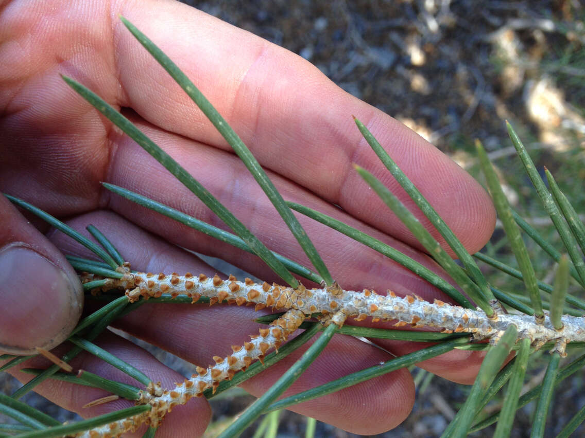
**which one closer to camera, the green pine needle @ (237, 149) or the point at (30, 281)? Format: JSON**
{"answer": "green pine needle @ (237, 149)"}

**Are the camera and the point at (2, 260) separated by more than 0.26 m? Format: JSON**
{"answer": false}

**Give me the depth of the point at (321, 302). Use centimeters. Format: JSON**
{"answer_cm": 11.2}

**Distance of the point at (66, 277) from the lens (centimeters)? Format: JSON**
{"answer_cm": 12.0}

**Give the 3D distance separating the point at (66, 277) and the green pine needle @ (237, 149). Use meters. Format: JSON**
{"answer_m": 0.043}

